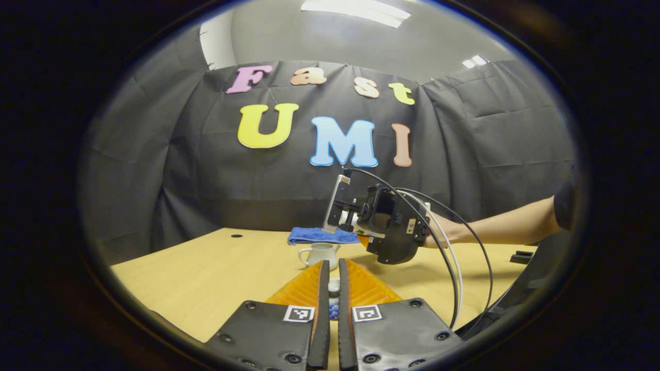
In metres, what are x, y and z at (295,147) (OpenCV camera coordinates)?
(-0.191, -0.270, 0.847)

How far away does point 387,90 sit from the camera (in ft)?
3.319

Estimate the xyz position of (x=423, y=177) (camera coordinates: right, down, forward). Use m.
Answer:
(0.615, -0.103, 0.975)

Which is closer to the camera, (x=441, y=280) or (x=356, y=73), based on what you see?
(x=441, y=280)

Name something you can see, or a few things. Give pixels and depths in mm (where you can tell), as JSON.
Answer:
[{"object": "small teapot lid", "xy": [334, 286]}, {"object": "folded blue cloth", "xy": [322, 235], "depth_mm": 668}]

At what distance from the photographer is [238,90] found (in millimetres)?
816

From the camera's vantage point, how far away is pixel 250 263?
395 mm

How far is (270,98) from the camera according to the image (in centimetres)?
85.4

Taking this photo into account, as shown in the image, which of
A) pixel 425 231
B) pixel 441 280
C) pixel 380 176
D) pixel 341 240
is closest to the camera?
pixel 425 231

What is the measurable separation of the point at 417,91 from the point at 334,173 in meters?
1.195

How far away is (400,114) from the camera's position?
99.7 cm

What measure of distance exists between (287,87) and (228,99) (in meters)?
0.422

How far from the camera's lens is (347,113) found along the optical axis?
0.926 m

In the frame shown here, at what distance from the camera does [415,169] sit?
972 mm

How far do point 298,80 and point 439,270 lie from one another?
54.19 inches

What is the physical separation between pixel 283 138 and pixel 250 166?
0.246m

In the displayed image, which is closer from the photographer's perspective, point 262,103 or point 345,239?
point 345,239

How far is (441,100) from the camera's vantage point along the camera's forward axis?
0.925m
